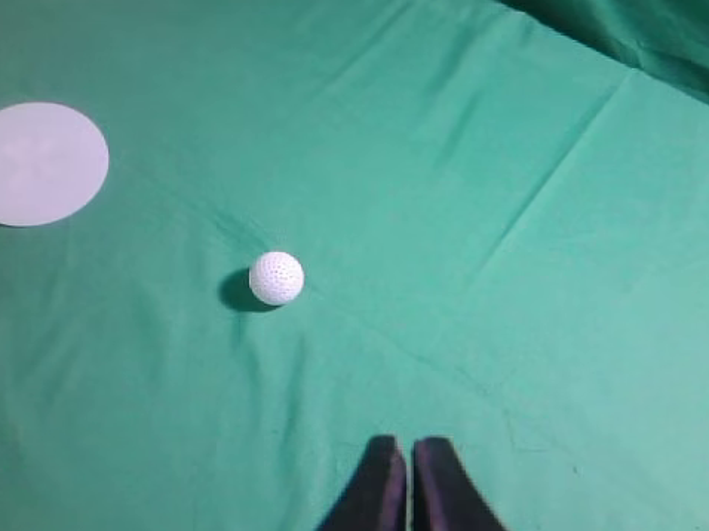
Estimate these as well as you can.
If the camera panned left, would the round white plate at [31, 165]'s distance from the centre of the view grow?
no
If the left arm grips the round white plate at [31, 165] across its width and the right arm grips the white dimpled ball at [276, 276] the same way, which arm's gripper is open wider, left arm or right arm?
left arm
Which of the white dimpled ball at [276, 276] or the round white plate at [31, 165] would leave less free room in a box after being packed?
the round white plate
